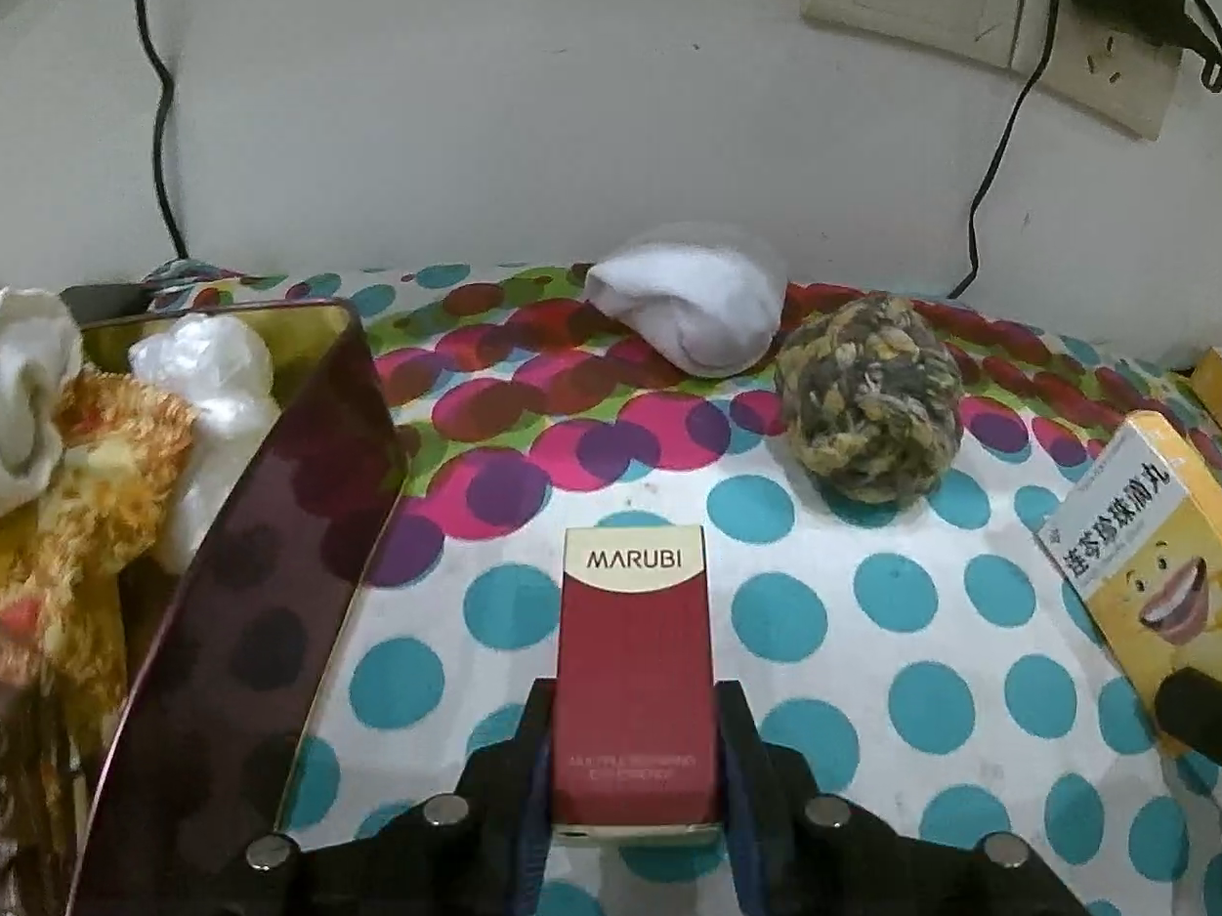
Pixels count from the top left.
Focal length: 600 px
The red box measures 2.8 cm across.
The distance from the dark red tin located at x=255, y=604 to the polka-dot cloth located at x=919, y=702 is 15.0 cm.
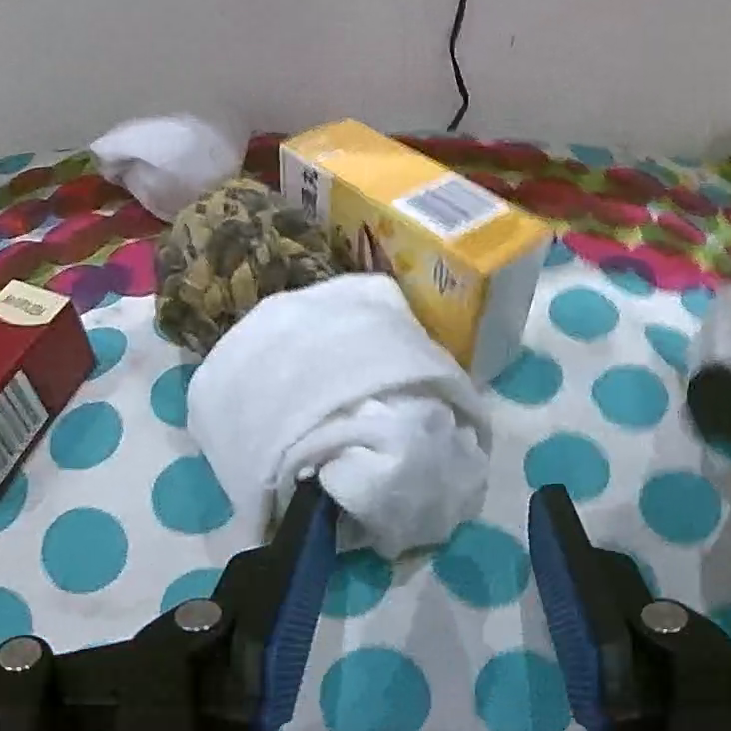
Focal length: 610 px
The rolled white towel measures 6.1 cm across.
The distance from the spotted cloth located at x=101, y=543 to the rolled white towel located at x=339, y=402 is 7.9 cm.
